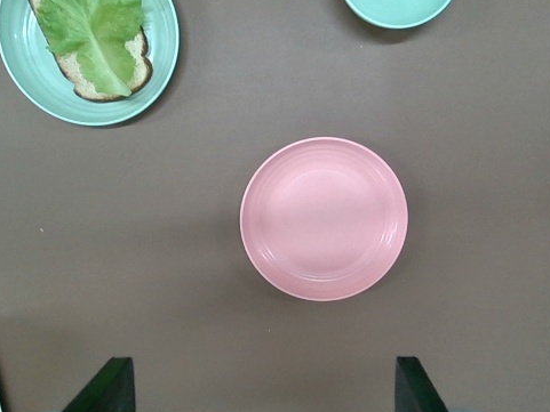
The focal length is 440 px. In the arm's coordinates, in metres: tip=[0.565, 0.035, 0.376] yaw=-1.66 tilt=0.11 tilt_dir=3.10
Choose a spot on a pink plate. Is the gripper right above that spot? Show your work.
Pink plate: pixel (325, 207)
Spot straight below the gripper: (283, 191)
Gap right in the image ~ 0.050 m
Gap up in the image ~ -0.021 m
Image right, in the arm's axes = (cos(yaw), sin(yaw)) = (cos(-1.66), sin(-1.66)) = (-0.089, -0.996)
Image up, in the arm's axes = (-sin(yaw), cos(yaw)) = (0.996, -0.089)
Move = gap right * image right + gap up * image up = 0.050 * (-0.089, -0.996) + (-0.021) * (0.996, -0.089) = (-0.025, -0.048) m
Goal = tip + move = (0.565, 0.035) + (-0.025, -0.048) = (0.540, -0.013) m
Length of the move = sqrt((-0.025)**2 + (-0.048)**2) = 0.054 m
Lined up (within 0.02 m)? 0.054 >= 0.02, so no
